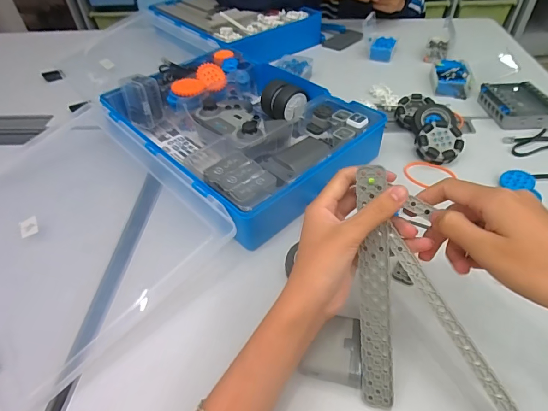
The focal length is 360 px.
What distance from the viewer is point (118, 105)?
1.863 ft

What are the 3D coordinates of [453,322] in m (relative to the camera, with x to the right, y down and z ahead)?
(0.141, 0.092, 0.282)

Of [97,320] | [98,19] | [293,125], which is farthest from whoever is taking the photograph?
[98,19]

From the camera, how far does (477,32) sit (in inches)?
30.44

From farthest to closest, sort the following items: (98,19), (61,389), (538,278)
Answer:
1. (98,19)
2. (61,389)
3. (538,278)

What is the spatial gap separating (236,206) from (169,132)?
0.866ft

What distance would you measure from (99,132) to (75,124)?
4.4cm

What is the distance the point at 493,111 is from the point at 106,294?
0.631m

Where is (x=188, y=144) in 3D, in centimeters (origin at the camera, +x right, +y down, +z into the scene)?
(-13.6, -9.7, 57.1)

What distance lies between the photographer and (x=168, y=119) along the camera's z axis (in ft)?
1.974

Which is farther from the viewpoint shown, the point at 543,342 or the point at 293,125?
the point at 293,125

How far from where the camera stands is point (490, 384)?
0.884 feet

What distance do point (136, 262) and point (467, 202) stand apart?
1.153 ft

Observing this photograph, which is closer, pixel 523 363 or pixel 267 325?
pixel 267 325

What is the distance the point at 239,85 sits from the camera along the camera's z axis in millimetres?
628

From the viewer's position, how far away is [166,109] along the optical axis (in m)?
0.588

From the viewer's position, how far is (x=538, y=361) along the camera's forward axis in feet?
1.072

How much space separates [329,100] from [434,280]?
28.4 cm

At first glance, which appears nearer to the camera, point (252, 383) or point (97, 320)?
point (252, 383)

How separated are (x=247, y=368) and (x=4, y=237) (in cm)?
36.6

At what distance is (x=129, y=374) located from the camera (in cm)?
33.9

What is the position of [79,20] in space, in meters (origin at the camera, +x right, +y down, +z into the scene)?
(-1.085, -1.031, 2.008)

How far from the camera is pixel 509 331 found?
0.345m
